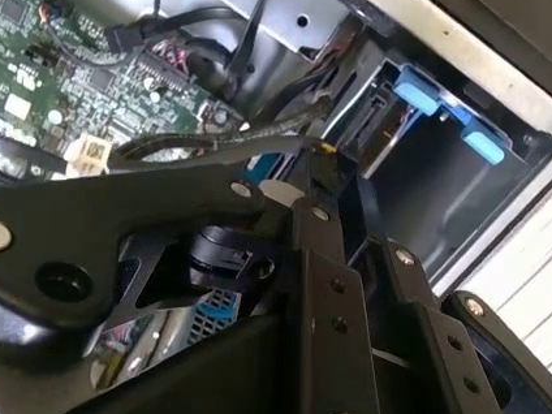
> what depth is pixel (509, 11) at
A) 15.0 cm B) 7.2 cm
A) 15.0 cm
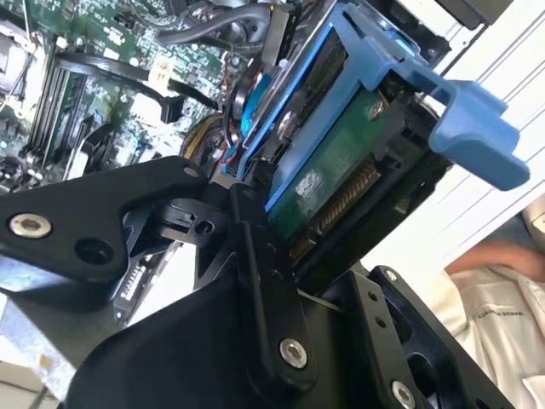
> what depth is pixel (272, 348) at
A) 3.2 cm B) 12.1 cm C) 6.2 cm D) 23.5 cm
C) 6.2 cm
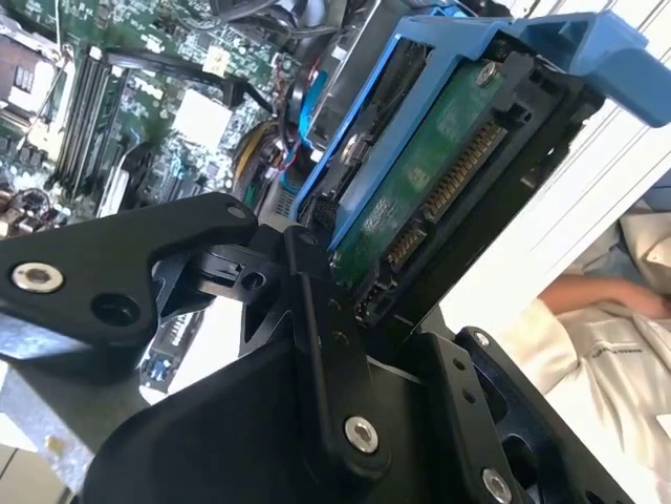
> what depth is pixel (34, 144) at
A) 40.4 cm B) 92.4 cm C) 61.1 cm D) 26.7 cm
A) 40.4 cm
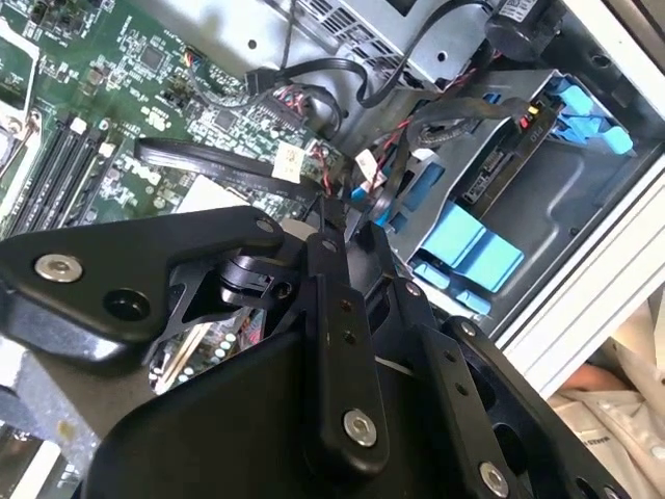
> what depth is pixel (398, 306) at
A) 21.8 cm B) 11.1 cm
B) 11.1 cm
